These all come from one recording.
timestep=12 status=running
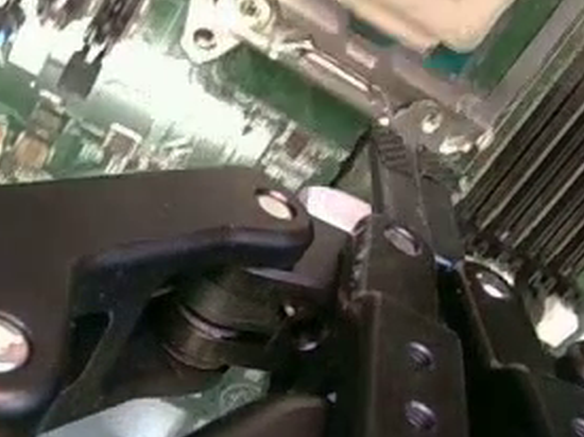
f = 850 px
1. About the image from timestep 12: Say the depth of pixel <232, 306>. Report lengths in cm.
Approximately 10.7 centimeters
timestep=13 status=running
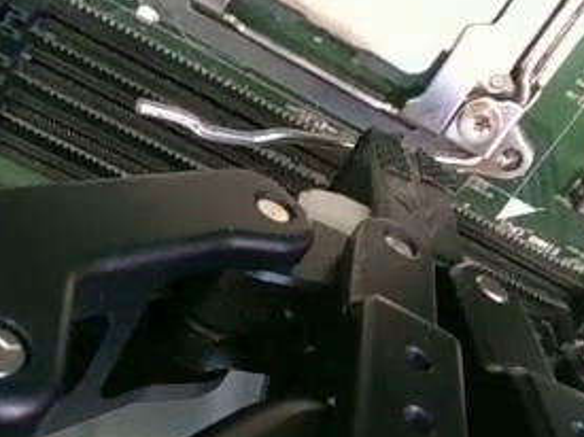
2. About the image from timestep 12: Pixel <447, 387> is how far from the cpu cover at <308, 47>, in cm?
Approximately 10.9 centimeters
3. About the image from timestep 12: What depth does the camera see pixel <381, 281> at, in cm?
Approximately 10.8 centimeters
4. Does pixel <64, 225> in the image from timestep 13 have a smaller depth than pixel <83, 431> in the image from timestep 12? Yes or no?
Yes
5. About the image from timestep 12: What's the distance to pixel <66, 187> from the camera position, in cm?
Approximately 9.4 centimeters
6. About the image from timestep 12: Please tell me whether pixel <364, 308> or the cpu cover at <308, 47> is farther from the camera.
The cpu cover at <308, 47>
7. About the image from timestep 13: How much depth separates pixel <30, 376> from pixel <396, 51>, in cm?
Approximately 9.0 centimeters
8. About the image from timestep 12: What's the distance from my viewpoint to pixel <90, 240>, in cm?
Approximately 8.8 centimeters
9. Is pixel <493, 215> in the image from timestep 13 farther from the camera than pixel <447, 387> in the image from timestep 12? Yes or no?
Yes
